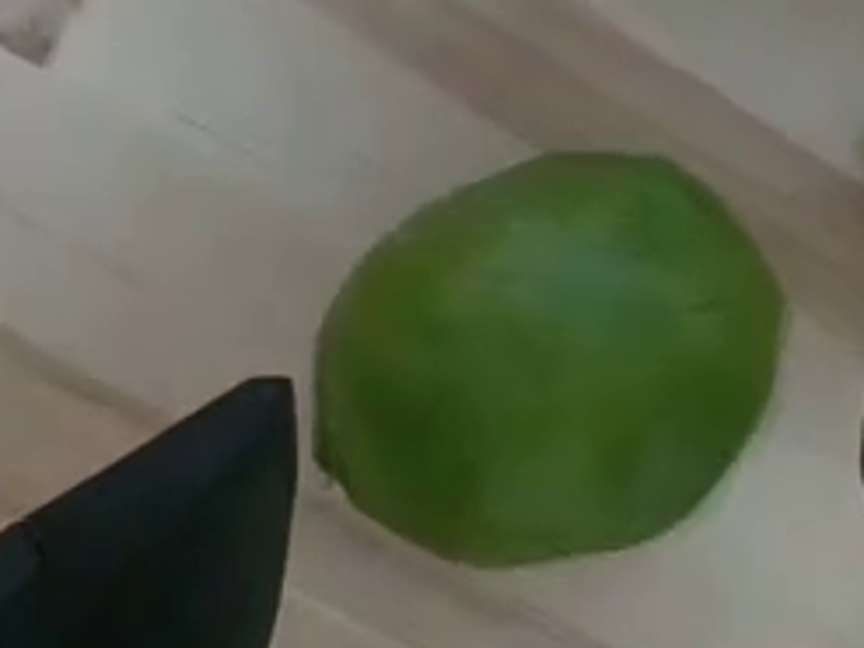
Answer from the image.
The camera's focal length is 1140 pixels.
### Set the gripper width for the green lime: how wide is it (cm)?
4.8cm

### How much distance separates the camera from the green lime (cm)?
11.0cm

